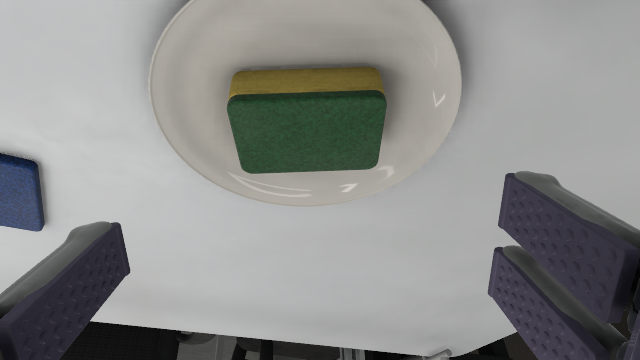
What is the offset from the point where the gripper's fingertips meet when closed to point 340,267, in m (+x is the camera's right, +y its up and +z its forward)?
(0.027, -0.085, 0.343)

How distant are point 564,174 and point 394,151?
16.8 centimetres

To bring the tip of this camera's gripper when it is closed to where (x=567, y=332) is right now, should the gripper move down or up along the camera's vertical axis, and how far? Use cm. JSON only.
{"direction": "down", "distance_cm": 1.7}

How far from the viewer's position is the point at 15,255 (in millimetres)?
421

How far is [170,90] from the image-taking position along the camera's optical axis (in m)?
0.246

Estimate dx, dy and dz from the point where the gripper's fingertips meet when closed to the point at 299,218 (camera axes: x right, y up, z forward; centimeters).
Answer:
(-1.8, -1.8, 25.9)

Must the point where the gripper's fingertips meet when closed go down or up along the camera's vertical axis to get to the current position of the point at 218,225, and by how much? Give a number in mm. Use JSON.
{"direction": "down", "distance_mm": 25}

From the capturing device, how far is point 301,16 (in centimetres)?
22.0

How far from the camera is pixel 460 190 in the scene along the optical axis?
364 mm

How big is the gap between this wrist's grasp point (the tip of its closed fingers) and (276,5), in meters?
0.143

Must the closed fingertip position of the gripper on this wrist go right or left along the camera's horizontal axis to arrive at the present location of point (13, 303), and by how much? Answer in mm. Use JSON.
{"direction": "left", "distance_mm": 65}

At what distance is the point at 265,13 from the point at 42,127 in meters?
0.191

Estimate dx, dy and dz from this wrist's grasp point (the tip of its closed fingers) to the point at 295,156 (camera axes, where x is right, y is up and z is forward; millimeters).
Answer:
(-14, 36, 135)

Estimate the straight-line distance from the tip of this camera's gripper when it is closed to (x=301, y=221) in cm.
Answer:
26.5

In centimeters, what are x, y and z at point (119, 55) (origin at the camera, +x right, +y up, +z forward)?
(-12.3, 7.7, 24.3)

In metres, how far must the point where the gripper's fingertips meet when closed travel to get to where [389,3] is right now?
0.144

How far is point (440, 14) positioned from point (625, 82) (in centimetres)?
15.2

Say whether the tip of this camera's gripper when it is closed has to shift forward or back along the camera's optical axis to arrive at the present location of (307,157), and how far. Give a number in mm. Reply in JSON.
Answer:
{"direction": "forward", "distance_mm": 136}

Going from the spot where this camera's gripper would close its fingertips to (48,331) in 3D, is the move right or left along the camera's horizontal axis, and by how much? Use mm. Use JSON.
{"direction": "left", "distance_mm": 60}

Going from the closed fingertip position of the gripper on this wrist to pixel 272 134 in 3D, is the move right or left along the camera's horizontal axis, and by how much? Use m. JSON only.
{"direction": "left", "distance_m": 0.027}
